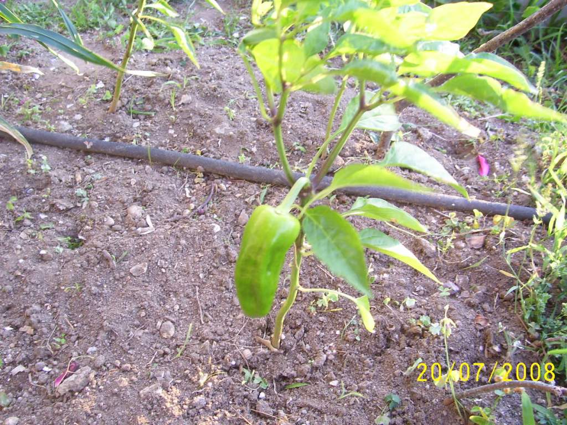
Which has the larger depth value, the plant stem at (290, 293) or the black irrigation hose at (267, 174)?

black irrigation hose

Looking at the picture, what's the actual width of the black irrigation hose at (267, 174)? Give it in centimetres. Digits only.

1.6

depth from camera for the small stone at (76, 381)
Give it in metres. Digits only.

0.703

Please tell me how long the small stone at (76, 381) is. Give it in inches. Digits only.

1.7

